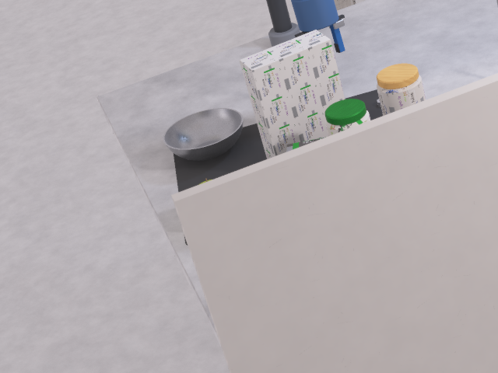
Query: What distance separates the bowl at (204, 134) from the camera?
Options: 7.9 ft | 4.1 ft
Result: 7.9 ft
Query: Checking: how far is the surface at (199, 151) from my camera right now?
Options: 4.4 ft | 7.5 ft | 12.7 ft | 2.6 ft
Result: 7.5 ft
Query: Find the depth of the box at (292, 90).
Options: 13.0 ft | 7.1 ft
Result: 7.1 ft
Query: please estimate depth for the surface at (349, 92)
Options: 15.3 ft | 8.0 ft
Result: 8.0 ft
